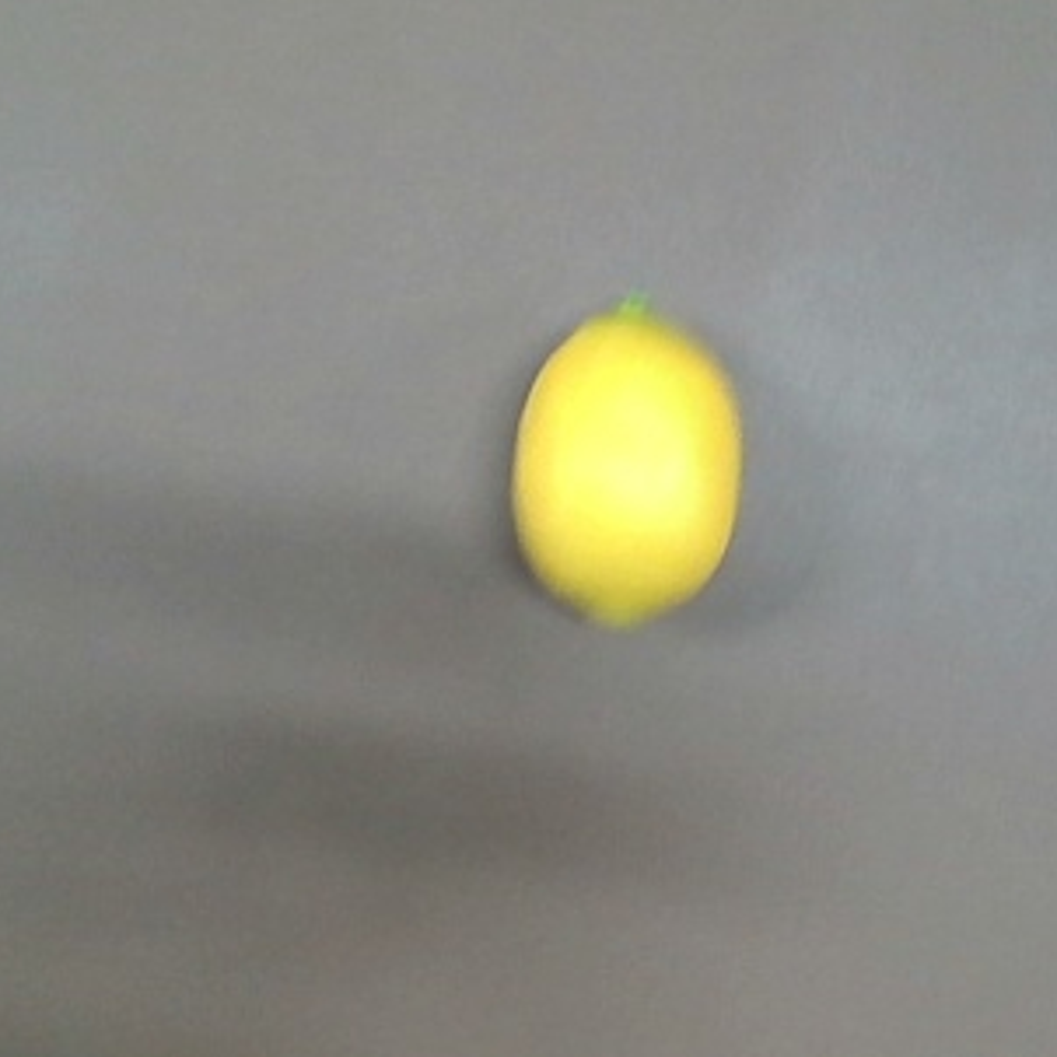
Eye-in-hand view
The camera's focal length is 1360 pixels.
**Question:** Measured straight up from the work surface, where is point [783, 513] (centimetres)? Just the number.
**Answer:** 0.0

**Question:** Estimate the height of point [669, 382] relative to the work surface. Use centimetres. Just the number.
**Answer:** 4.6

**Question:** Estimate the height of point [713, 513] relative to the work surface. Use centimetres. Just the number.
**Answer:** 4.3

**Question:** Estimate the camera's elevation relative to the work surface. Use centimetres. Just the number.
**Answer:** 40.1

